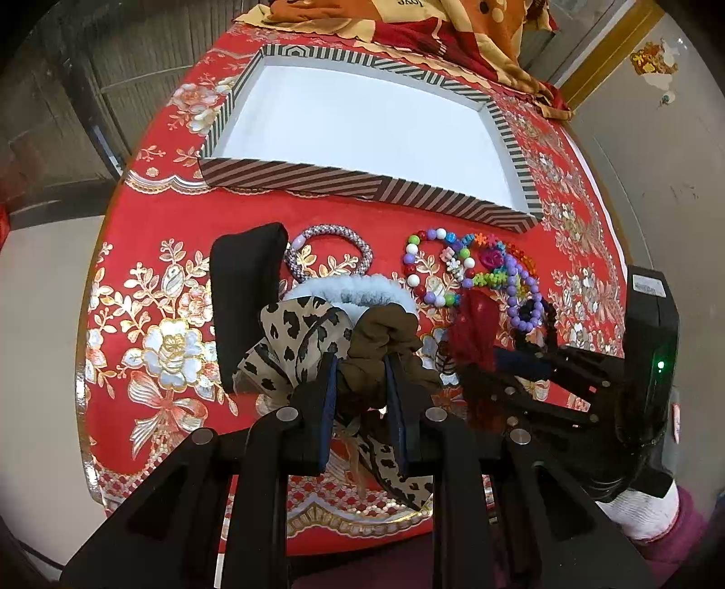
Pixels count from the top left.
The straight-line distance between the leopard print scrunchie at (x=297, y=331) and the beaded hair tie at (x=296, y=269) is 8.8 centimetres.
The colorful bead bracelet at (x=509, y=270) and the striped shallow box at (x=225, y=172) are 25.1 centimetres apart.
